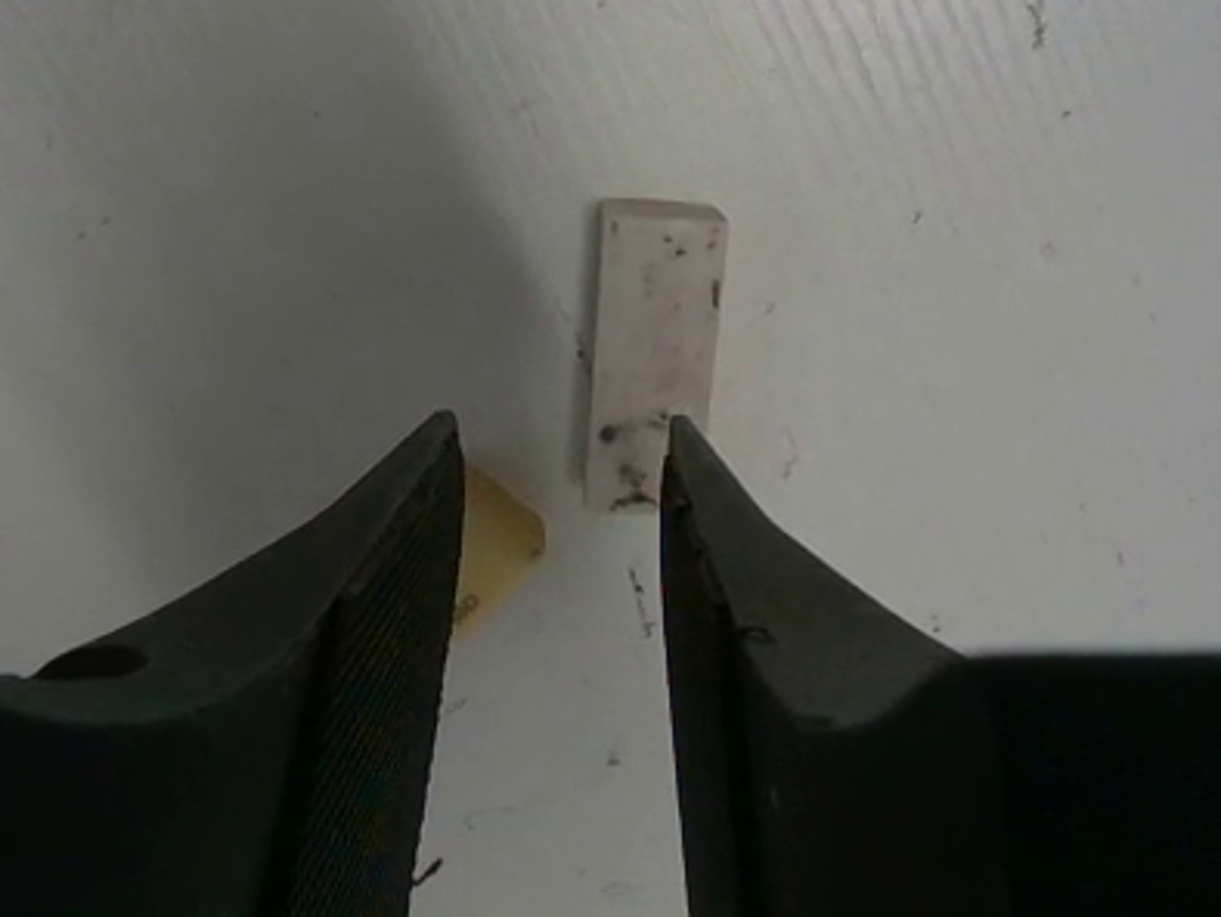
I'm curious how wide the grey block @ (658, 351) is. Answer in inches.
roughly 0.9 inches
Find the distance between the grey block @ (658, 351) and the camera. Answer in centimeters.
About 20.4 centimeters.
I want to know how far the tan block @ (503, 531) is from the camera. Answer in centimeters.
21.5 centimeters.
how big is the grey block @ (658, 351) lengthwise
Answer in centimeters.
Best guess, 5.3 centimeters.
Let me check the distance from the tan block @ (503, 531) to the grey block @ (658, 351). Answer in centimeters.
~4.3 centimeters
